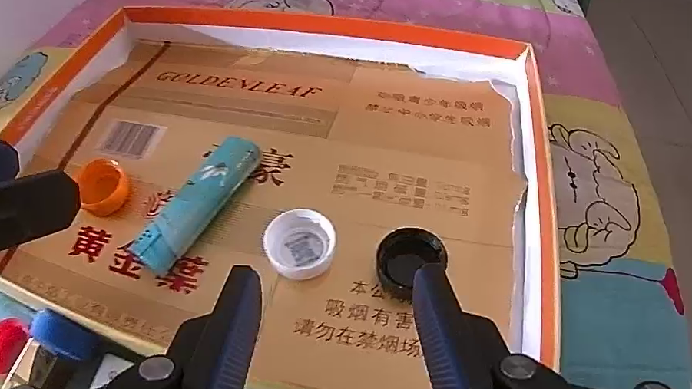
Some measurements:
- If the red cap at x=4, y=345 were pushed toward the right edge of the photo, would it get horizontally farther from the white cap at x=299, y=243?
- no
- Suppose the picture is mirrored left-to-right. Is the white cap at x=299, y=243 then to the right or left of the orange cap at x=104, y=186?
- left
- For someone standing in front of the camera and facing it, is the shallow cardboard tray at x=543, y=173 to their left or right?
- left
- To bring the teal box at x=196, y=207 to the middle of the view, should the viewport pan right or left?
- left
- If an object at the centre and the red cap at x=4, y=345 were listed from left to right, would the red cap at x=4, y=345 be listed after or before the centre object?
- before
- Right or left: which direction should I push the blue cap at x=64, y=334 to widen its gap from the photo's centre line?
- left
